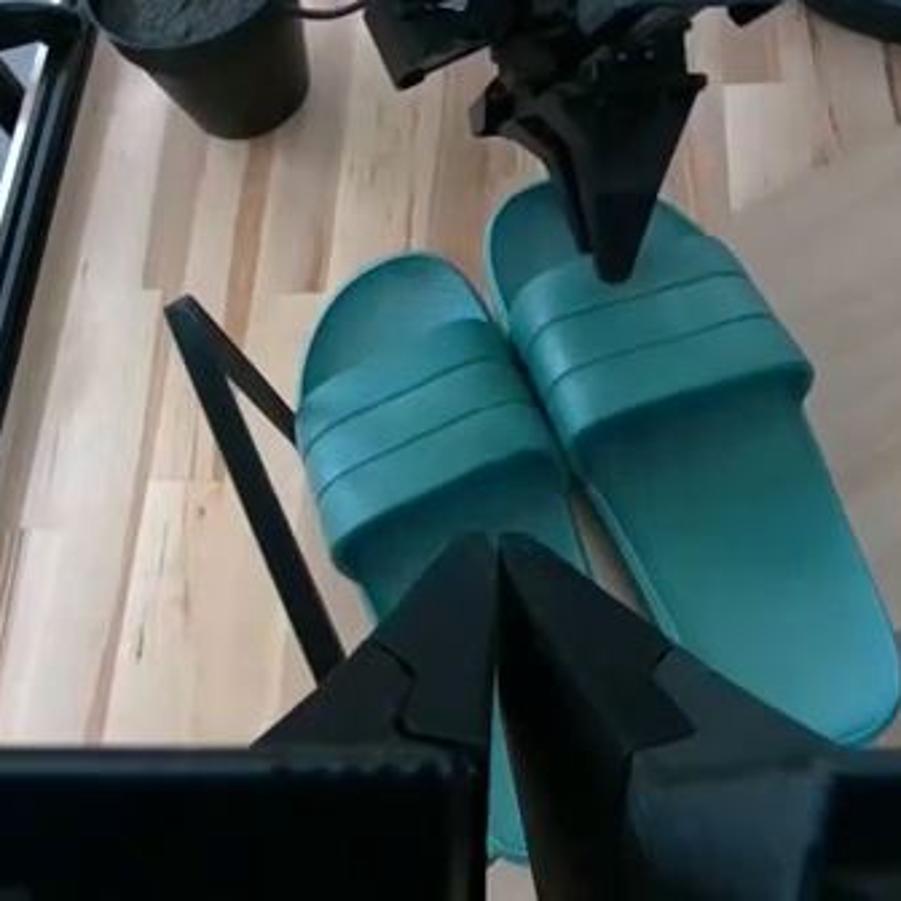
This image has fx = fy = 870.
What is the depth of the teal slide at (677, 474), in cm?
34.8
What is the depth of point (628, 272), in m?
0.350
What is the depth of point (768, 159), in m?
0.476
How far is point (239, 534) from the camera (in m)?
0.452
